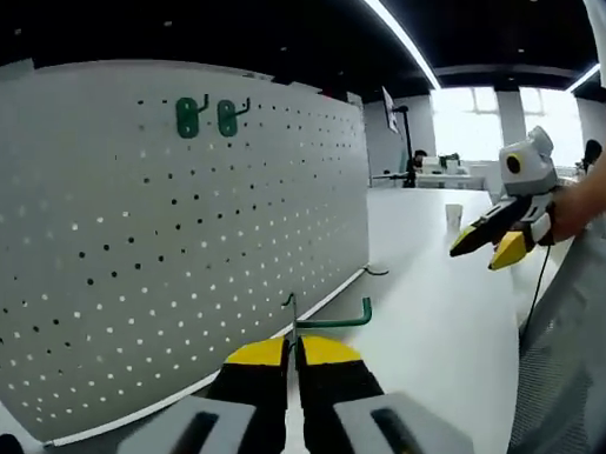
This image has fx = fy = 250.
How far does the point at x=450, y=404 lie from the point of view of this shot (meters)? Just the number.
0.187
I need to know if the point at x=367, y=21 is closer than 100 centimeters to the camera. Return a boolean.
False
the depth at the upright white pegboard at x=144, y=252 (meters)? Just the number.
0.199
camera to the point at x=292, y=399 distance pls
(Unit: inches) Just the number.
9.3
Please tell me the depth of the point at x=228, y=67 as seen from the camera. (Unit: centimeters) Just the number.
280.0
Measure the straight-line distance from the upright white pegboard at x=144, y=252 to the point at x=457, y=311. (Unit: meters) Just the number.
0.458
